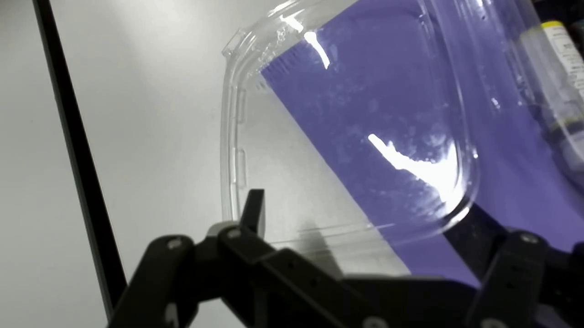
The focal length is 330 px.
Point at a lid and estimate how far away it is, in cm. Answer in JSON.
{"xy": [345, 137], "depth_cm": 20.7}
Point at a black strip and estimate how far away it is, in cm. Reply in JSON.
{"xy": [100, 233], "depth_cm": 23.6}
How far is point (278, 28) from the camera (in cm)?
25.6
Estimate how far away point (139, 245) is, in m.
0.222
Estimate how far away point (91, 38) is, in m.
0.319
